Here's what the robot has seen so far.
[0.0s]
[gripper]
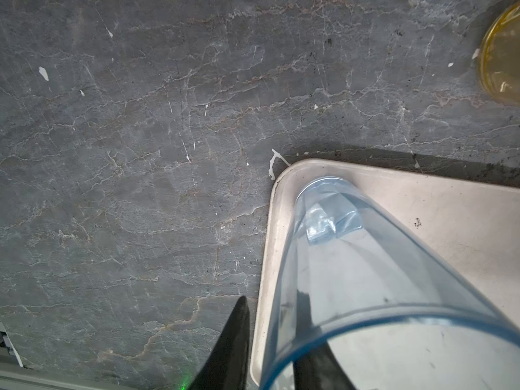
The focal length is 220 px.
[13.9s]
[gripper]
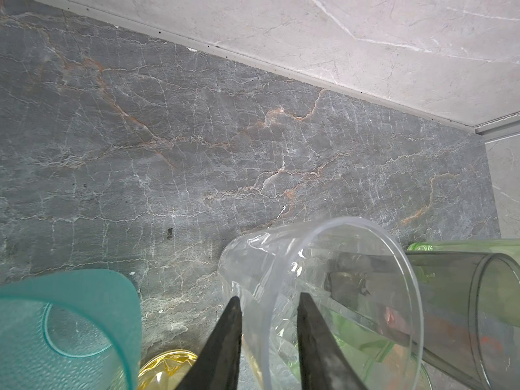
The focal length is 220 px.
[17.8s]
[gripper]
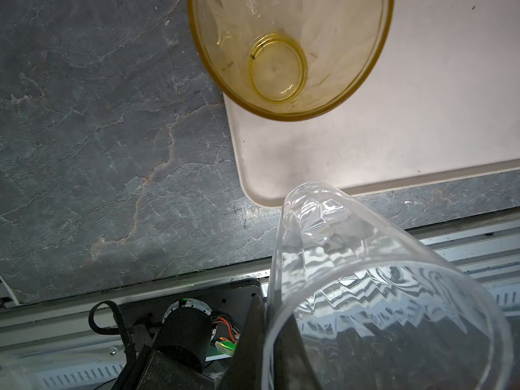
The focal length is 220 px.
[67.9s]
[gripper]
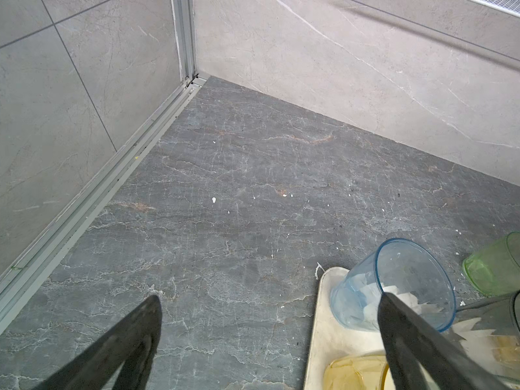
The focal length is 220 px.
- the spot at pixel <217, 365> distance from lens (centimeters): 28
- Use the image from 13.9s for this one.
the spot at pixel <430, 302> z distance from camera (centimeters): 14
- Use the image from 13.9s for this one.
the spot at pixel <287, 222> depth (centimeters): 24
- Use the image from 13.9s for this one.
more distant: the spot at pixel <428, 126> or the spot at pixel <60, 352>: spot at pixel <428, 126>
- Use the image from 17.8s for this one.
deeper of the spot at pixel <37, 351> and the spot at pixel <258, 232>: spot at pixel <37, 351>
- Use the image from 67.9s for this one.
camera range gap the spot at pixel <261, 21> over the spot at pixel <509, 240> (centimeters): 14
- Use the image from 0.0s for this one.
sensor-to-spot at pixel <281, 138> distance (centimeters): 18
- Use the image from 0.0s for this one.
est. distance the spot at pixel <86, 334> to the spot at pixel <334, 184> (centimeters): 36
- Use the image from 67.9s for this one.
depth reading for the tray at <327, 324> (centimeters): 31
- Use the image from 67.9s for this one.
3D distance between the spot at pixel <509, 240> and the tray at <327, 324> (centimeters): 32
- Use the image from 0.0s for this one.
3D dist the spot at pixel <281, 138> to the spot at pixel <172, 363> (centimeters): 30
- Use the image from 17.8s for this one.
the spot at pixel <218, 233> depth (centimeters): 28
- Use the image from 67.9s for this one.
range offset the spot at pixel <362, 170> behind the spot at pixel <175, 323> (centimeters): 19
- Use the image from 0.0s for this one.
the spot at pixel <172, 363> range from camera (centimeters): 30
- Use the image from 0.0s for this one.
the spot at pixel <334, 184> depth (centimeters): 18
